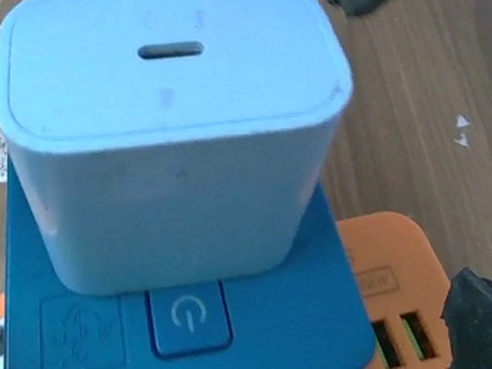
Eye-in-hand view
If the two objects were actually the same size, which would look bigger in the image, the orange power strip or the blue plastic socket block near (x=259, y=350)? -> The blue plastic socket block
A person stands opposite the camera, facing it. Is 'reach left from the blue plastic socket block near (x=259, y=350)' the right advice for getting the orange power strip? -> Yes
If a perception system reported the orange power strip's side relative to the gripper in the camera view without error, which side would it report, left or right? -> Right
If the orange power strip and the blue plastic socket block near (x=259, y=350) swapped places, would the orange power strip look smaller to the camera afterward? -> No
